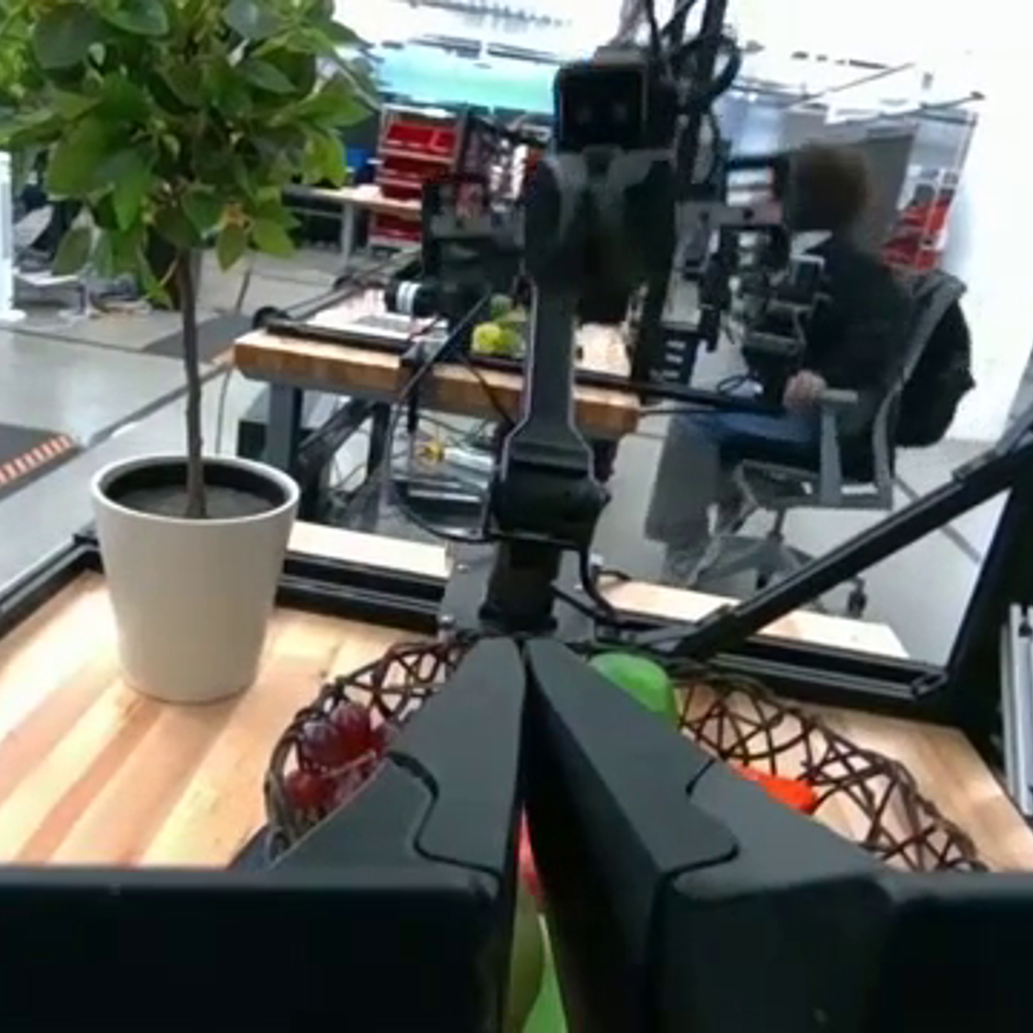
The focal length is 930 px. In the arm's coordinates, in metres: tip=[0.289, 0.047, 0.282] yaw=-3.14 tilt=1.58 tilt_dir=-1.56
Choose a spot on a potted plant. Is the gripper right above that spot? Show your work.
Potted plant: at (179, 101)
Going straight down, the gripper lands: below the picture
Gap right in the picture ≈ -0.158 m
Gap up in the picture ≈ 0.398 m
Picture right, in the arm's axes = (cos(yaw), sin(yaw)) = (cos(-3.14), sin(-3.14)) = (-1.000, -0.002)
Picture up, in the arm's axes = (-sin(yaw), cos(yaw)) = (0.002, -1.000)
Move = gap right * picture right + gap up * picture up = -0.158 * (-1.000, -0.002) + 0.398 * (0.002, -1.000) = (0.159, -0.398) m
Goal = tip + move = (0.289, 0.047) + (0.159, -0.398) = (0.448, -0.351) m
Distance to move = sqrt(0.159^2 + (-0.398)^2) = 0.429 m
Lined up (within 0.02 m)? 0.429 >= 0.02, so no
